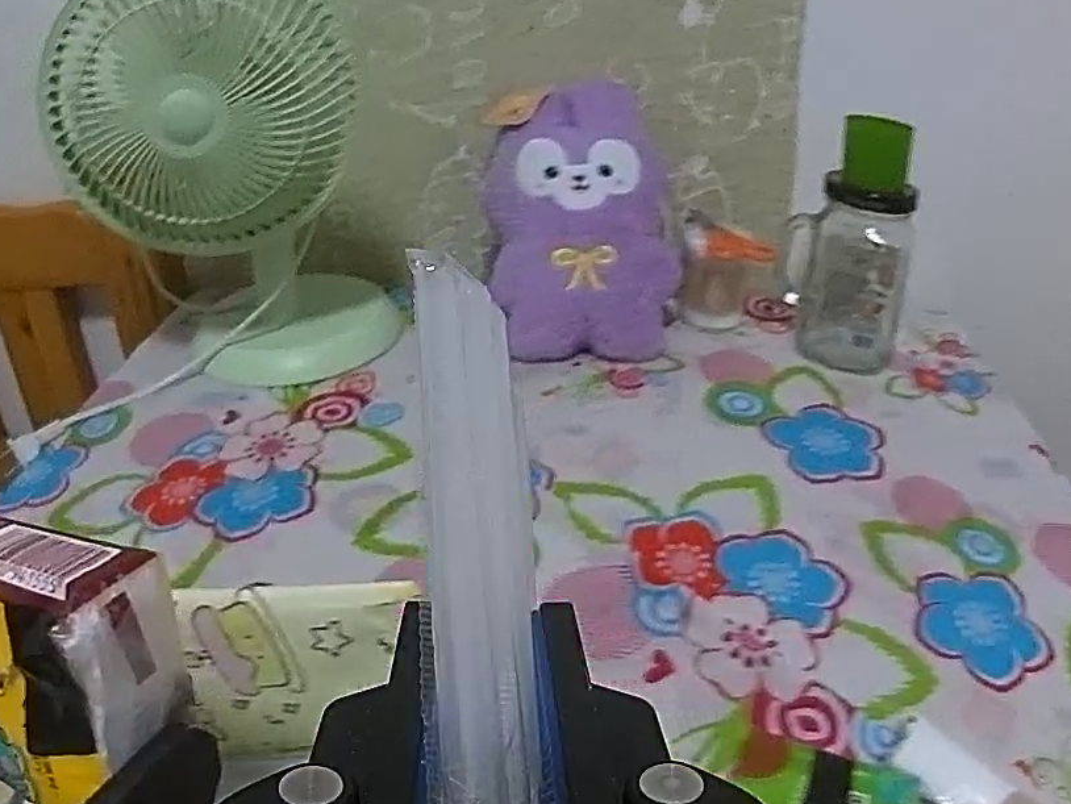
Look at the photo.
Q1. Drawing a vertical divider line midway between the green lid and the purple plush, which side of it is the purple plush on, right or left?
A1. left

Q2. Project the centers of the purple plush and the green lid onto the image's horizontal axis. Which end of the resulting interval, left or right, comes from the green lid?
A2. right

